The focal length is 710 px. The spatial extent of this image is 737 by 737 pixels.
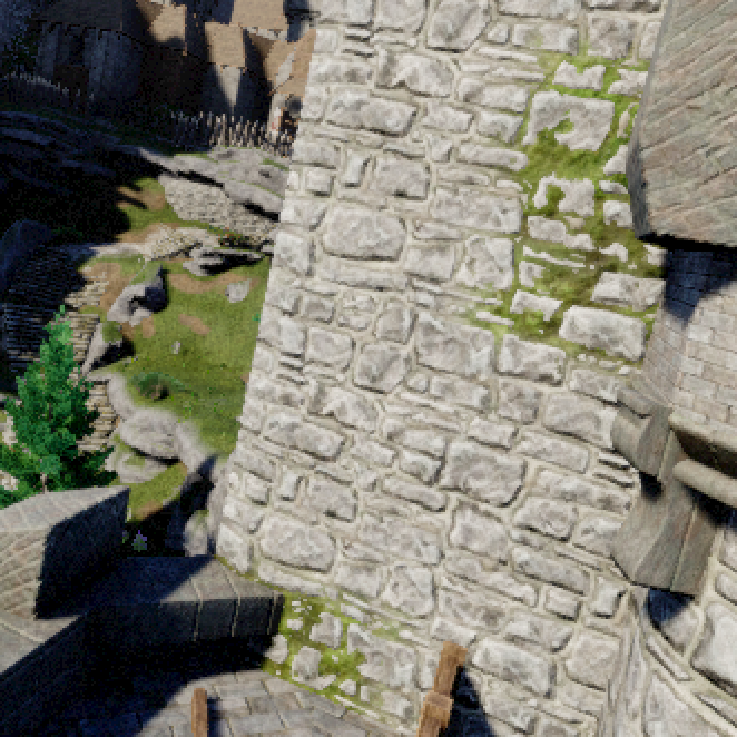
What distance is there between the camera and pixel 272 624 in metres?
8.52

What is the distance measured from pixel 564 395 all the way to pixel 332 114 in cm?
381

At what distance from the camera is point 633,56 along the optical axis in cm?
667

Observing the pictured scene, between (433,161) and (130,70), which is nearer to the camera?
(433,161)

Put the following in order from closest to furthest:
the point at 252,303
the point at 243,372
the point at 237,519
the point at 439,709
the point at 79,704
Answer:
the point at 439,709, the point at 79,704, the point at 237,519, the point at 243,372, the point at 252,303

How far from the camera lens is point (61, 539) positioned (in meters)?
6.91

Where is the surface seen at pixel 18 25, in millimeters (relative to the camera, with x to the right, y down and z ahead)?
(-28484, -27939, 54203)

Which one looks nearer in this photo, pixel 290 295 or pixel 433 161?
pixel 433 161

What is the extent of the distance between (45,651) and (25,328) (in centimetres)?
2710

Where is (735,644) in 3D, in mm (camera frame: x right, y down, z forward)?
(2618, 1957, 5479)

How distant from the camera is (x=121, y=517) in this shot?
791 centimetres

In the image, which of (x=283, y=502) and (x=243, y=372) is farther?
(x=243, y=372)

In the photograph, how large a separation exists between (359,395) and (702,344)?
12.0 ft

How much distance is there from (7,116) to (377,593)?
38445mm

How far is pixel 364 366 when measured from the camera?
7.83m

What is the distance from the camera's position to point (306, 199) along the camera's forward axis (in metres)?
7.78

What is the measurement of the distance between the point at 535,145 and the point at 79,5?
48.2 meters

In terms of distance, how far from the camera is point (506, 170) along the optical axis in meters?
7.13

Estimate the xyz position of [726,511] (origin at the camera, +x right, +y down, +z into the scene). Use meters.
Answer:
(2.65, 1.04, 5.61)

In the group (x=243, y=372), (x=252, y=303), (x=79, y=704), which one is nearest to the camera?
(x=79, y=704)

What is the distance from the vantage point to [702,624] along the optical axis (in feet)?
18.7

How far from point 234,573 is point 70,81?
151 ft

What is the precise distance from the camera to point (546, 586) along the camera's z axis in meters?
7.64
